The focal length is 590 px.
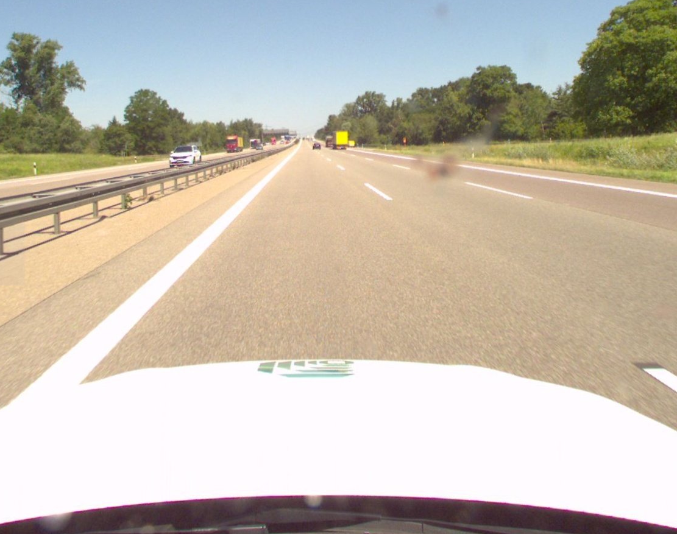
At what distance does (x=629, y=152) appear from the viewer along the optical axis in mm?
28942

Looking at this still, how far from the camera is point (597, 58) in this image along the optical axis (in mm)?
50140

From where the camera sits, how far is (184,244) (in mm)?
8880

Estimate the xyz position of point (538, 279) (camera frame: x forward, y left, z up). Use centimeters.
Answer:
(666, -212, -10)

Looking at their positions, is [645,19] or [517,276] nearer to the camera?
[517,276]

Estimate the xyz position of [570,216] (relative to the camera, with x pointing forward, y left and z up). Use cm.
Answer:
(1209, -455, 103)

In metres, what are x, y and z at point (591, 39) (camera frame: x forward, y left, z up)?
(51.24, -22.48, 19.85)

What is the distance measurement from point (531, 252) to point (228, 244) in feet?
14.1

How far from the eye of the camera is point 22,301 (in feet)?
18.9

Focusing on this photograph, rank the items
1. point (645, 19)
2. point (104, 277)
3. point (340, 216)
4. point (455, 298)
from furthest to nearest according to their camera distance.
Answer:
point (645, 19), point (340, 216), point (104, 277), point (455, 298)

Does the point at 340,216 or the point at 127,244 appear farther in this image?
the point at 340,216

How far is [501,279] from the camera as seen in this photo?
680cm

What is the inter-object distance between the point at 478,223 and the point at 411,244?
102 inches

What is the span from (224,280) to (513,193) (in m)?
12.6

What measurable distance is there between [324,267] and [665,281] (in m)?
3.71

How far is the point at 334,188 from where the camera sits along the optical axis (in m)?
19.5

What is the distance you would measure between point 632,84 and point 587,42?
5.59 meters

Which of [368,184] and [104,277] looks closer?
[104,277]

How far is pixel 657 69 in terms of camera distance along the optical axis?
155ft

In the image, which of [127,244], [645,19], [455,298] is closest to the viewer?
[455,298]

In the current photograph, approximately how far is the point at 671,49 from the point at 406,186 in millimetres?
41070

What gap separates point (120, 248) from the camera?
28.6 ft

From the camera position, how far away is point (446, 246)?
28.4 feet
